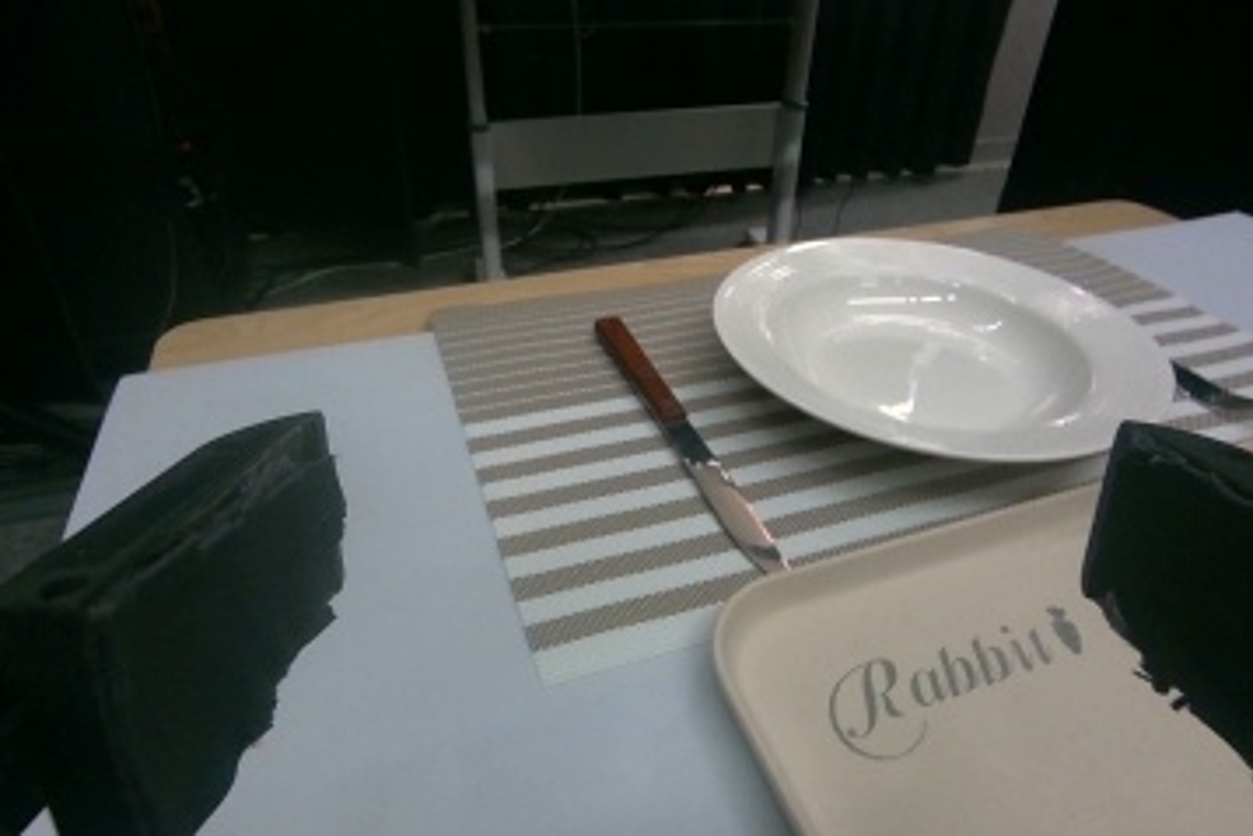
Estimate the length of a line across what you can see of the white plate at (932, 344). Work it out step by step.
Physical size ≈ 20.6 cm
Opposite edges: (714, 304), (1171, 396)
Size in the image = √((1171 - 714)² + (396 - 304)²) = 466 px
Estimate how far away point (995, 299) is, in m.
0.422
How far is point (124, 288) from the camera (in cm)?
123.5
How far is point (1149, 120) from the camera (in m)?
1.196
